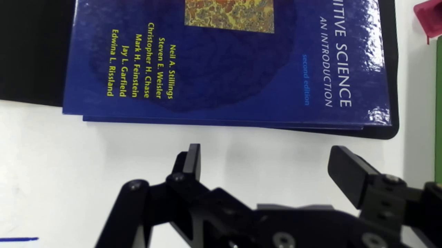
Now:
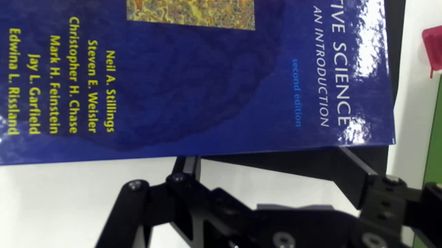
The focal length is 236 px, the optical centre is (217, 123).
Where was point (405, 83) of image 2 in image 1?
[405, 51]
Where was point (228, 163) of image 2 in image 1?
[262, 128]
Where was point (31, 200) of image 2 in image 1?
[123, 165]
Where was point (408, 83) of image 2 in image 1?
[407, 50]
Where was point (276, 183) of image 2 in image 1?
[303, 142]
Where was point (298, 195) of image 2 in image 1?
[323, 151]
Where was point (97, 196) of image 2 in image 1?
[168, 159]
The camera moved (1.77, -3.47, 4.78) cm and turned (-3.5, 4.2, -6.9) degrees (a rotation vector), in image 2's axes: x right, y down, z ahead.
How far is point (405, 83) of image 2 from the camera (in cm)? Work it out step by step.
Match in image 1: (405, 51)
Lens distortion: small
Without the rotation = (405, 51) rotated by (3.5, -4.2, 6.9) degrees = (389, 61)
Parallax in y = 61 − 83 = -22 px
Pixels from centre = 61 − 123 = -62 px
Depth = (focal length × move down − pixels from centre × move ahead) / parallax = (236 × (-3.47) − (-62) × 4.78) / (-22) = (-818.92 − (-296.36)) / (-22) = -522.56 / (-22) = 23.8 cm
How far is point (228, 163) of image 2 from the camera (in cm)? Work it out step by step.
Match in image 1: (262, 128)
Lens distortion: small
Without the rotation = (262, 128) rotated by (3.5, -4.2, 6.9) degrees = (244, 118)
Parallax in y = 118 − 163 = -45 px
Pixels from centre = 118 − 123 = -5 px
Depth = (focal length × move down − pixels from centre × move ahead) / parallax = (236 × (-3.47) − (-5) × 4.78) / (-45) = (-818.92 − (-23.9)) / (-45) = -795.02 / (-45) = 17.7 cm
